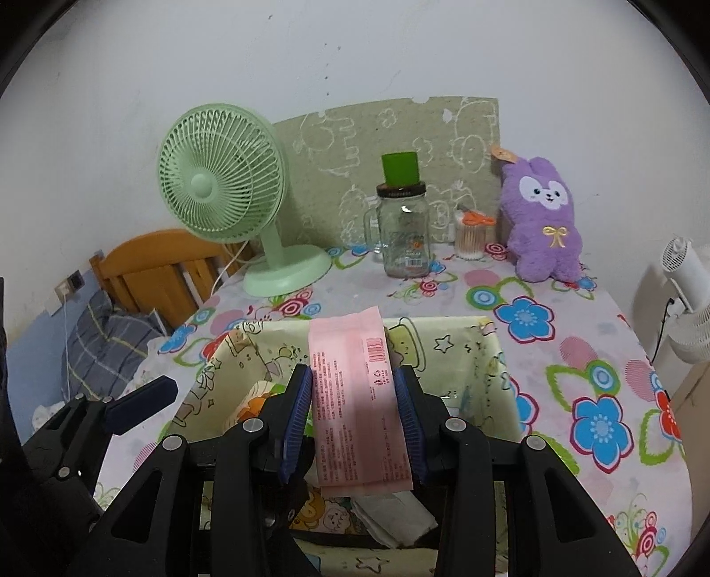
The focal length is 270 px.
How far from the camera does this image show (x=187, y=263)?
2.195ft

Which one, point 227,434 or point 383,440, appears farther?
point 383,440

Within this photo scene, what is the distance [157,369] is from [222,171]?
0.983ft

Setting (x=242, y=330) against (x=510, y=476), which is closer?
(x=510, y=476)

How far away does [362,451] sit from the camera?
0.101 meters

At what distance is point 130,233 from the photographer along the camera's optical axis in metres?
0.693

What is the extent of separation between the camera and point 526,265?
34.6cm

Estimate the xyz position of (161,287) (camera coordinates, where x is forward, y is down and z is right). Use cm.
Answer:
(75.8, -5.6, -64.3)

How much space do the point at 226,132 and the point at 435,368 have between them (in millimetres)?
349

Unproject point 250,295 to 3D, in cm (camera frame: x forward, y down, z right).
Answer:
(46.1, -1.5, -18.1)

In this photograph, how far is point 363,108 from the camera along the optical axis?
399mm

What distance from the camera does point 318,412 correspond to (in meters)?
0.114

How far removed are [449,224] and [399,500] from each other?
48.3 centimetres

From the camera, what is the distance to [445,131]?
0.391 meters

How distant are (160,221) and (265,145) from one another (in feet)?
1.894

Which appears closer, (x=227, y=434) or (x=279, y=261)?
(x=227, y=434)

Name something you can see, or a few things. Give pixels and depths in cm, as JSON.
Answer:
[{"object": "pink wipes pack", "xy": [355, 391], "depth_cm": 11.7}, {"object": "purple plush rabbit", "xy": [544, 218], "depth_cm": 32.0}]

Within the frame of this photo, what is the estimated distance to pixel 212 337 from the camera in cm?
37.5
